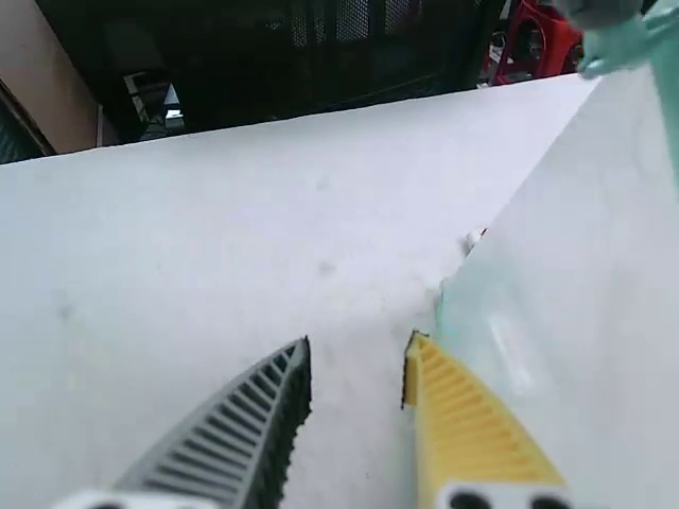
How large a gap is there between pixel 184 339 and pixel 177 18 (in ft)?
1.339

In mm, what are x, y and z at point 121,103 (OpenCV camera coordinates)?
(-668, -465, 1472)

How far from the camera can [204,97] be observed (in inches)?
25.98

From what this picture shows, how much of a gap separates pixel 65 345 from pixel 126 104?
138.6 centimetres

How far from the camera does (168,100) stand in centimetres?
74.2

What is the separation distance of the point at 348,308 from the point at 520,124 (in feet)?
0.940

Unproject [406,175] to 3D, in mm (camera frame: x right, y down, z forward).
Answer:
(61, -73, 435)

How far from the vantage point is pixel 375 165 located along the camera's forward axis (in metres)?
0.446

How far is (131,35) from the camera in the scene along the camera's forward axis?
1.383m

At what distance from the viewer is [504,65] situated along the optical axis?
1603 mm

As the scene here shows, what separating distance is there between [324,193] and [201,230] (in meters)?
0.109

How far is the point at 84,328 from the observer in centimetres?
33.0

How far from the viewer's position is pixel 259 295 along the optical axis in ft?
1.131

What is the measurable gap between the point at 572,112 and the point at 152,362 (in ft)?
1.512

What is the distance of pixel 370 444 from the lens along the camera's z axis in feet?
0.878

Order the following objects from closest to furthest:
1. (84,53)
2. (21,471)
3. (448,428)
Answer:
1. (448,428)
2. (21,471)
3. (84,53)

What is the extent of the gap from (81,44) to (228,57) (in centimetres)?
94.1

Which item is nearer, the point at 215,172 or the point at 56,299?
the point at 56,299

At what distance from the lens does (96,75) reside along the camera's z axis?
133.8 centimetres

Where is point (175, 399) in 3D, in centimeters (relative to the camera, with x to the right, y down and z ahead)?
(-10.0, 8.7, 29.1)

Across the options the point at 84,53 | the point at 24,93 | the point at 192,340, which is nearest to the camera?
the point at 192,340
